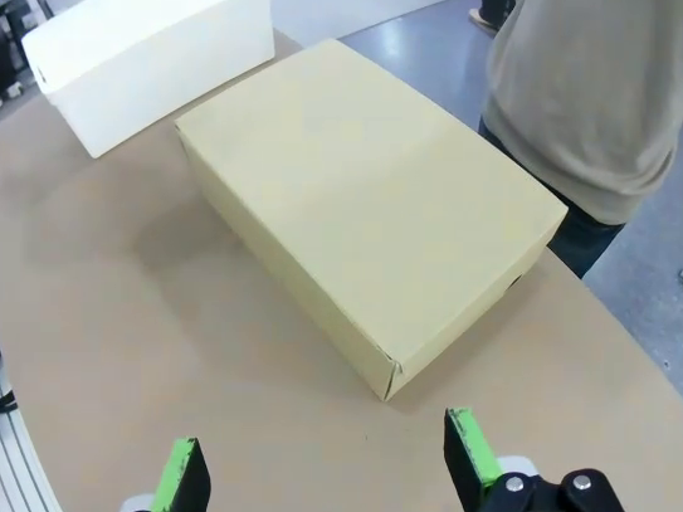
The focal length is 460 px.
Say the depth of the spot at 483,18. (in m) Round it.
2.41 m
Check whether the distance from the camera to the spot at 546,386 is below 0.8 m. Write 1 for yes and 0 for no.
1
